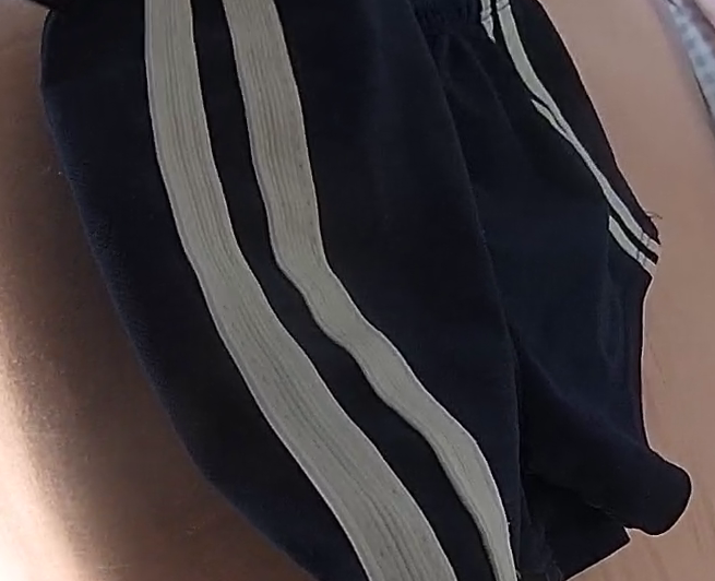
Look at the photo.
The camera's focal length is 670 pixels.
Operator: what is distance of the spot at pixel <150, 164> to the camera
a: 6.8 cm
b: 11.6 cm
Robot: b
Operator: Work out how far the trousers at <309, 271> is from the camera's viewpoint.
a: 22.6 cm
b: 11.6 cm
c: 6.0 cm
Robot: b
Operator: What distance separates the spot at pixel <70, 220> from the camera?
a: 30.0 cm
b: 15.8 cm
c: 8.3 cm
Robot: b
